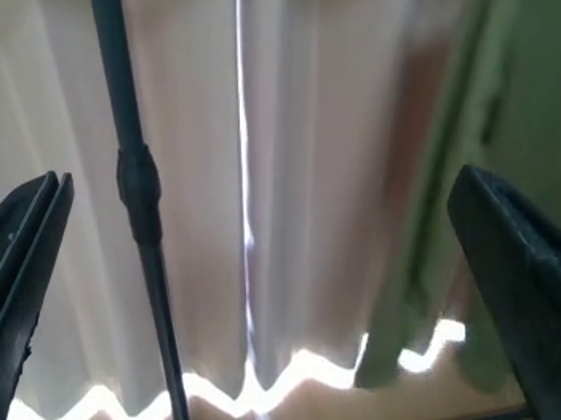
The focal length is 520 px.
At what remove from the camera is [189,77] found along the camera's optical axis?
63.1 centimetres

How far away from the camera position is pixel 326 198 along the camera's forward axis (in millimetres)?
819

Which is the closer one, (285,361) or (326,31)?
(326,31)

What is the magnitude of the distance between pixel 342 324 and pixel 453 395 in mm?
301

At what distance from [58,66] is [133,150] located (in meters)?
0.247

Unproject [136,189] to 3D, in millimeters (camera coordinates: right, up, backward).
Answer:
(-112, 17, -394)

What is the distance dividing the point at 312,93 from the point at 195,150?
17.4 cm

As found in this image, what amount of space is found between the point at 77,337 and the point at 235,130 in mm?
530

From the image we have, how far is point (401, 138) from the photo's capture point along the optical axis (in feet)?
2.512

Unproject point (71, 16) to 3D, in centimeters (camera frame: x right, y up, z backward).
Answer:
(-22.3, 20.8, -53.1)

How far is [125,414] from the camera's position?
1.052 m

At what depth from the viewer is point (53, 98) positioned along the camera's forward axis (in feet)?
1.873

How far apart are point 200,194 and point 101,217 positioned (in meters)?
0.145

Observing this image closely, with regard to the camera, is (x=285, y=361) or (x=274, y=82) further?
(x=285, y=361)

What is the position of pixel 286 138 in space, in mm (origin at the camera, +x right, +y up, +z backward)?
(7, 99, -711)

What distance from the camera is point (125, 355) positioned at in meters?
0.919

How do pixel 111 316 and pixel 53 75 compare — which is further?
pixel 111 316

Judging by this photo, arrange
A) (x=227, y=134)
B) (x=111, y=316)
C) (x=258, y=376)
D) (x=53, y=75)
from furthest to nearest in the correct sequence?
(x=258, y=376) > (x=111, y=316) > (x=227, y=134) > (x=53, y=75)

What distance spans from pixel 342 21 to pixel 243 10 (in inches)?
5.22

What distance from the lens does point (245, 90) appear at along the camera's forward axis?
2.103ft

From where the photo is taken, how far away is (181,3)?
0.573m

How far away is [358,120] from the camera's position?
28.63 inches

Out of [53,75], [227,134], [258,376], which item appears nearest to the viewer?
[53,75]
